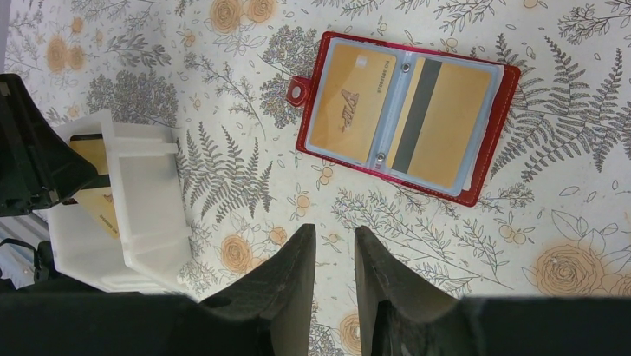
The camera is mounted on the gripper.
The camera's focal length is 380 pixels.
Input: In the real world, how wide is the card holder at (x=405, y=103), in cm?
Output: Maybe 10.1 cm.
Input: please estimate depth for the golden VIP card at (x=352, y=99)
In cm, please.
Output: Maybe 30.2 cm.
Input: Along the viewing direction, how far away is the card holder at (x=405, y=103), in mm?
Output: 283 mm from the camera.
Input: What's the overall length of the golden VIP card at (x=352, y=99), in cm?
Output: around 8.6 cm
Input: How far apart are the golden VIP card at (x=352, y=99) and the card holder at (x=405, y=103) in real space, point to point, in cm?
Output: Around 4.4 cm.
